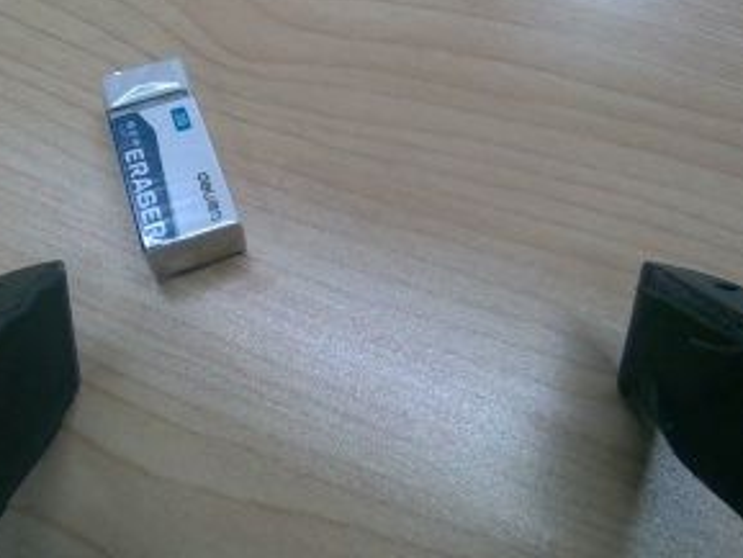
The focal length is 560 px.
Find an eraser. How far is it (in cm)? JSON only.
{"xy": [176, 183], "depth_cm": 10.2}
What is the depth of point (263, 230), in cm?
11.1
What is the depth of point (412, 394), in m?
0.096
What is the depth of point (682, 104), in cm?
12.4
